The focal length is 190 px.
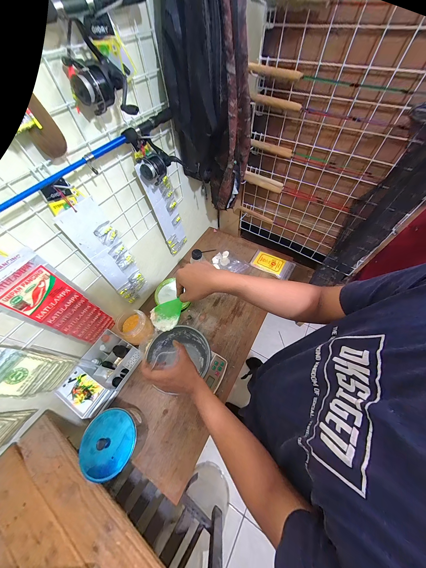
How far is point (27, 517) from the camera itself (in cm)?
44.6

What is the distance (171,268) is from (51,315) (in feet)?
1.72

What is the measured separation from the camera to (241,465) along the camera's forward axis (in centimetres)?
33.5

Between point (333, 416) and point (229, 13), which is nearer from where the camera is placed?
point (333, 416)

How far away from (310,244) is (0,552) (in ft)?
4.27

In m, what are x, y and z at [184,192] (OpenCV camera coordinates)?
(-0.116, -0.375, 0.761)

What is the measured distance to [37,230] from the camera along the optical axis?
1.311 feet

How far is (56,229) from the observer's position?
42.2 cm

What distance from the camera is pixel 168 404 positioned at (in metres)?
0.64

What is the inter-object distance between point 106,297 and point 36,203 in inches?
13.25

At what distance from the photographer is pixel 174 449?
56.1 centimetres

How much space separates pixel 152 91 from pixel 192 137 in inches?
5.28

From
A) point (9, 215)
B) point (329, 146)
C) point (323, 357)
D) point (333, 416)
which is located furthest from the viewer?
point (329, 146)

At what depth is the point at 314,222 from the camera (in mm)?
792

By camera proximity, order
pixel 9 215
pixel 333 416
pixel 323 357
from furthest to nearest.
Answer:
1. pixel 9 215
2. pixel 323 357
3. pixel 333 416

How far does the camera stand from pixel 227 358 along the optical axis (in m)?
0.70

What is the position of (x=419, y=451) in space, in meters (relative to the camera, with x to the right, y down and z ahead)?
(0.168, 0.136, 0.152)

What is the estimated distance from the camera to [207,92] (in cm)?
44.0

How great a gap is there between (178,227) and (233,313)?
1.418ft

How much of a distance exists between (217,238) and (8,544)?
44.70 inches

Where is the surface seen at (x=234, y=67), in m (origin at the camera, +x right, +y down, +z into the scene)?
(0.056, -0.560, 0.484)

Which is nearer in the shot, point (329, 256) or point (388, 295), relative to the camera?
point (388, 295)

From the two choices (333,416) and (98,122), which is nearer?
(333,416)
